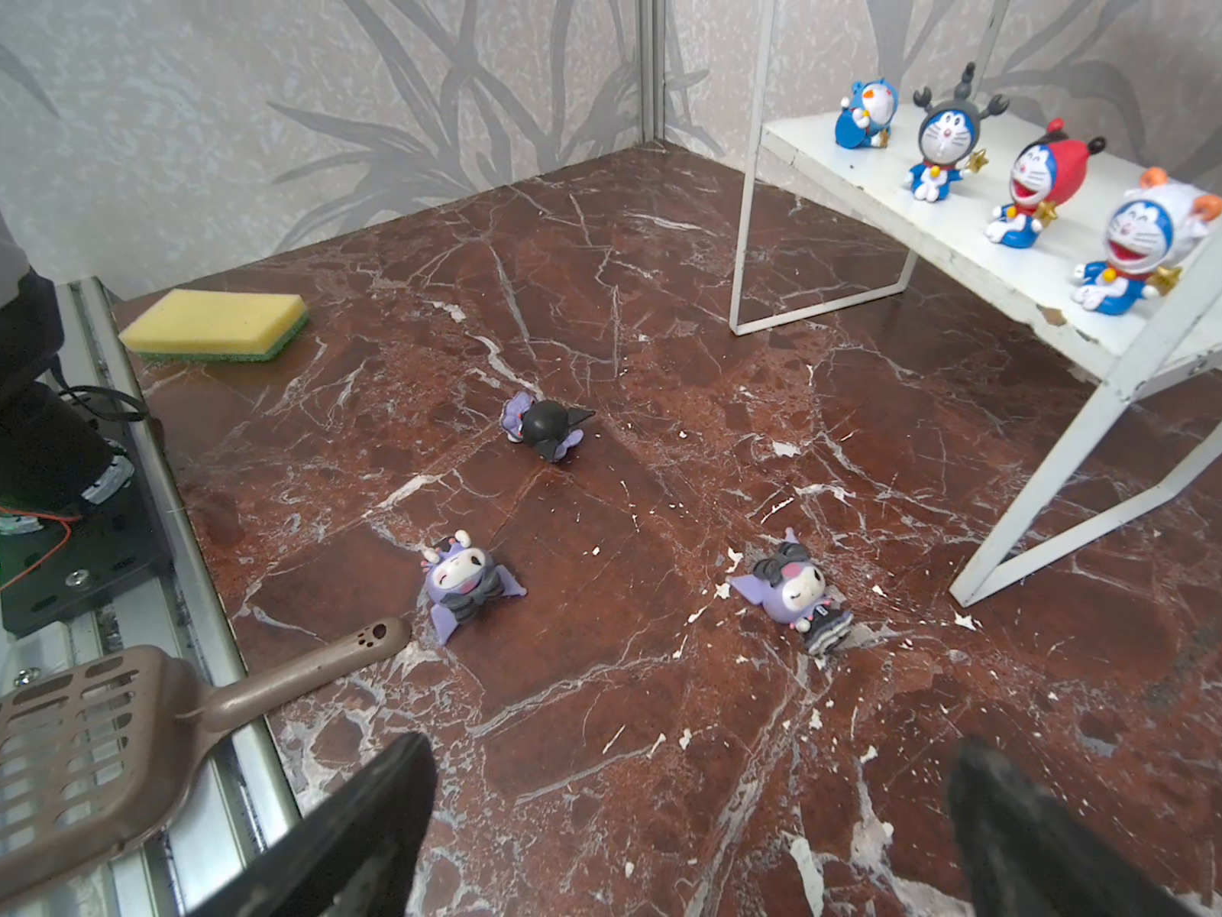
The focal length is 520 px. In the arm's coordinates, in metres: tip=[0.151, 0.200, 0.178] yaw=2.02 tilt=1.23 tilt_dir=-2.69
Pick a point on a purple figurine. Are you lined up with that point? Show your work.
Purple figurine: pixel (465, 578)
Where the gripper would land, going straight down: (675, 891)
Offset right in the picture: about -0.115 m
Offset up in the picture: about 0.123 m
Picture right, in the arm's axes = (cos(yaw), sin(yaw)) = (cos(2.02), sin(2.02)) = (-0.434, 0.901)
Picture up, in the arm's axes = (-sin(yaw), cos(yaw)) = (-0.901, -0.434)
Move = offset right * picture right + offset up * picture up = -0.115 * (-0.434, 0.901) + 0.123 * (-0.901, -0.434) = (-0.061, -0.157) m
New position = tip + move = (0.151, 0.200) + (-0.061, -0.157) = (0.090, 0.043) m
Length of the move = sqrt((-0.061)^2 + (-0.157)^2) = 0.168 m
Lined up (within 0.02 m)? 0.168 >= 0.02, so no
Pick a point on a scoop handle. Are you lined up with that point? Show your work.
Scoop handle: pixel (246, 698)
Where the gripper would land, going straight down: (675, 891)
Offset right in the picture: about -0.215 m
Offset up in the picture: about 0.070 m
Picture right, in the arm's axes = (cos(yaw), sin(yaw)) = (cos(2.02), sin(2.02)) = (-0.434, 0.901)
Picture up, in the arm's axes = (-sin(yaw), cos(yaw)) = (-0.901, -0.434)
Move = offset right * picture right + offset up * picture up = -0.215 * (-0.434, 0.901) + 0.070 * (-0.901, -0.434) = (0.030, -0.224) m
New position = tip + move = (0.151, 0.200) + (0.030, -0.224) = (0.181, -0.024) m
Length of the move = sqrt(0.030^2 + (-0.224)^2) = 0.226 m
Lined up (within 0.02 m)? 0.226 >= 0.02, so no
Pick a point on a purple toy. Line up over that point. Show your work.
Purple toy: pixel (541, 425)
Where the gripper would land, going straight down: (675, 891)
Offset right in the picture: about -0.095 m
Offset up in the picture: about 0.238 m
Picture right, in the arm's axes = (cos(yaw), sin(yaw)) = (cos(2.02), sin(2.02)) = (-0.434, 0.901)
Picture up, in the arm's axes = (-sin(yaw), cos(yaw)) = (-0.901, -0.434)
Move = offset right * picture right + offset up * picture up = -0.095 * (-0.434, 0.901) + 0.238 * (-0.901, -0.434) = (-0.173, -0.189) m
New position = tip + move = (0.151, 0.200) + (-0.173, -0.189) = (-0.022, 0.011) m
Length of the move = sqrt((-0.173)^2 + (-0.189)^2) = 0.256 m
Lined up to begin with (within 0.02 m)? 0.256 >= 0.02, so no
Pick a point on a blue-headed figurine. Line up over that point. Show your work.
Blue-headed figurine: pixel (862, 128)
Where the gripper would land, going straight down: (675, 891)
Offset right in the picture: about 0.116 m
Offset up in the picture: about 0.337 m
Picture right, in the arm's axes = (cos(yaw), sin(yaw)) = (cos(2.02), sin(2.02)) = (-0.434, 0.901)
Picture up, in the arm's axes = (-sin(yaw), cos(yaw)) = (-0.901, -0.434)
Move = offset right * picture right + offset up * picture up = 0.116 * (-0.434, 0.901) + 0.337 * (-0.901, -0.434) = (-0.354, -0.042) m
New position = tip + move = (0.151, 0.200) + (-0.354, -0.042) = (-0.203, 0.158) m
Length of the move = sqrt((-0.354)^2 + (-0.042)^2) = 0.356 m
Lined up to begin with (within 0.02 m)? 0.356 >= 0.02, so no
